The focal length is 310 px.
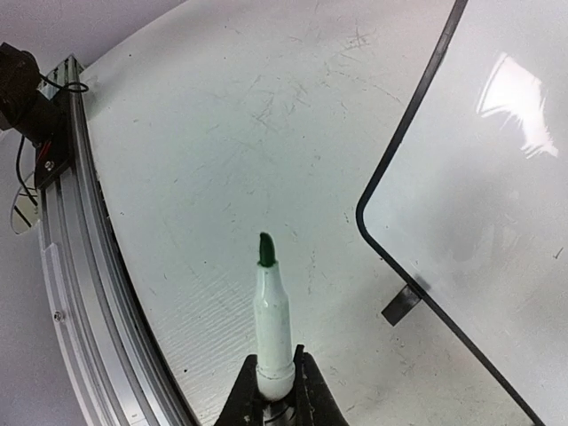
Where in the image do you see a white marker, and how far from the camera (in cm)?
(272, 324), 6.8 cm

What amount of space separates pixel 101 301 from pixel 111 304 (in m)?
0.013

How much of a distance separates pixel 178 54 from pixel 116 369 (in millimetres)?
401

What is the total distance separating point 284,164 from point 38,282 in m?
0.304

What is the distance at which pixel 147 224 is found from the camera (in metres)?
0.274

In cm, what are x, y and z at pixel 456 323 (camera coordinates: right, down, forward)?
(11.1, 6.8, 15.9)

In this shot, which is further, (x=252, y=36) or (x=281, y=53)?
(x=252, y=36)

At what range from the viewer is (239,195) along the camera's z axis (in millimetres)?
263

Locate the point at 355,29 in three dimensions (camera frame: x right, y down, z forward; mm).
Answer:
(96, -227, 321)

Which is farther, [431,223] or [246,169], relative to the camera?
[246,169]

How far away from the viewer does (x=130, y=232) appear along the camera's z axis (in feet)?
0.904

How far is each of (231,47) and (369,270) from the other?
32.6cm

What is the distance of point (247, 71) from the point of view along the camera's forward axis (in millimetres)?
330

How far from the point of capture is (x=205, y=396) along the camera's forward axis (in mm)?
200

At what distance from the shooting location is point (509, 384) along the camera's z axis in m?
0.133

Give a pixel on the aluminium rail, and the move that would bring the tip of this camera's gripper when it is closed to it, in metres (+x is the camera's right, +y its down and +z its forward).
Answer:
(81, 294), offset (-0.193, 0.027, 0.155)

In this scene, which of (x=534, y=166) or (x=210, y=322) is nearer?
(x=534, y=166)

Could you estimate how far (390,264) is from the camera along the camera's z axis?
189mm

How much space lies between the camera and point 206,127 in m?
0.306
